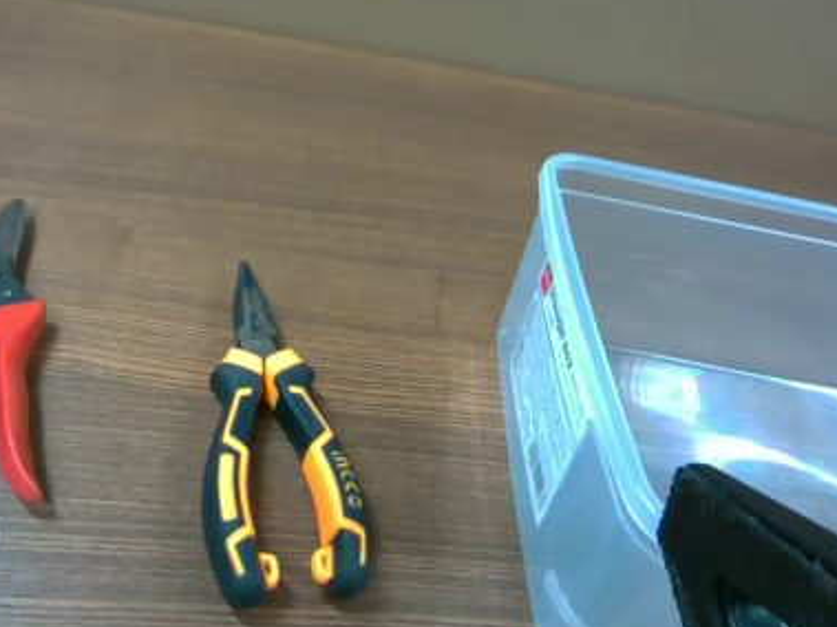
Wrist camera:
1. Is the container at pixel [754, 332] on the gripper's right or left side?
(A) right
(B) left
A
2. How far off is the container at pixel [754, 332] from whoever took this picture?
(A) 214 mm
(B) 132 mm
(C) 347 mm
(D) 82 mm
C
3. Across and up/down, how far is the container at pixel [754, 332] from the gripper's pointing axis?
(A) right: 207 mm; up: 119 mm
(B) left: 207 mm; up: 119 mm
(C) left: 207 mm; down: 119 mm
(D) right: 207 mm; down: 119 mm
D
